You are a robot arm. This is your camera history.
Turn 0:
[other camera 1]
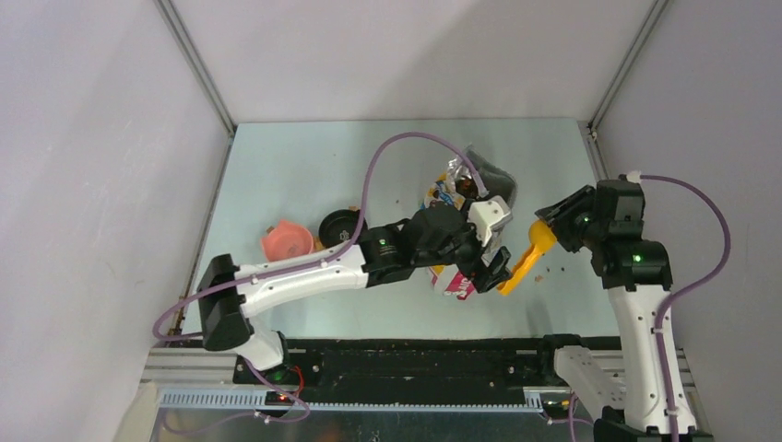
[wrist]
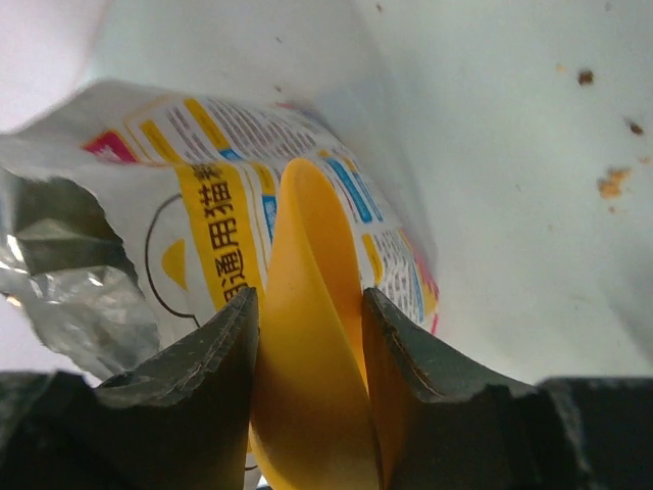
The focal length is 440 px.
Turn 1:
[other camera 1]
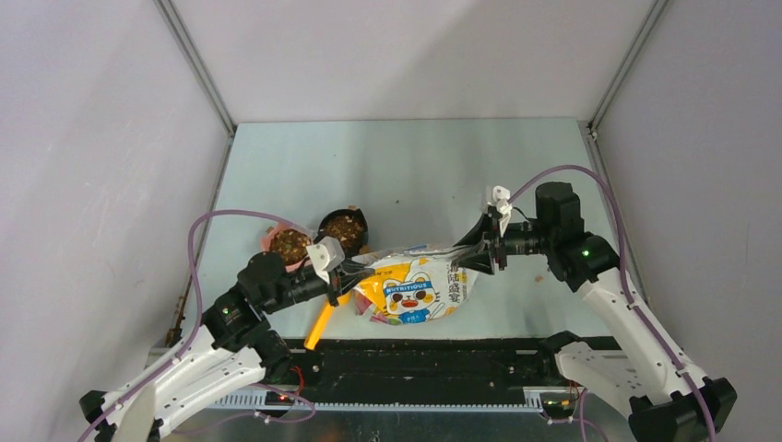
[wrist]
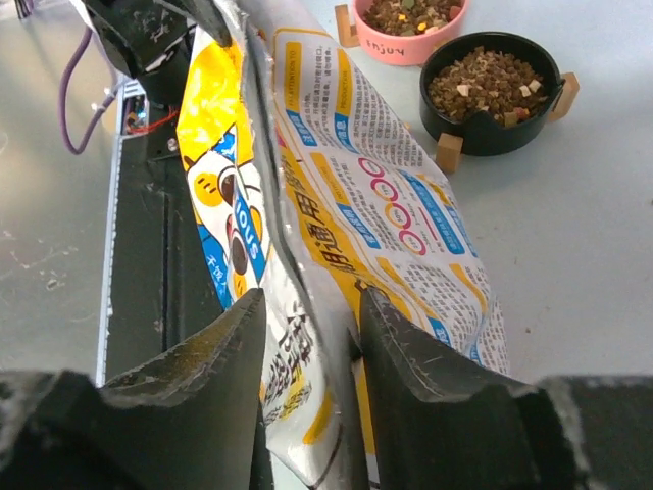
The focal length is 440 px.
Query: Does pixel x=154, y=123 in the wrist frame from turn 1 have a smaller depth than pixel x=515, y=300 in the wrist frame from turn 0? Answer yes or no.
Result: no
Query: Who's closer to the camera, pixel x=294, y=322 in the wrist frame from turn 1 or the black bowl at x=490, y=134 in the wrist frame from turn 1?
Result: pixel x=294, y=322 in the wrist frame from turn 1
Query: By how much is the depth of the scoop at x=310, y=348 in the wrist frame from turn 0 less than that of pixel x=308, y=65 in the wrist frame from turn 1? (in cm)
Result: 15.7 centimeters
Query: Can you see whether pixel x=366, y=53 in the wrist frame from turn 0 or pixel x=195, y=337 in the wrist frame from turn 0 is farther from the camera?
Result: pixel x=366, y=53 in the wrist frame from turn 0
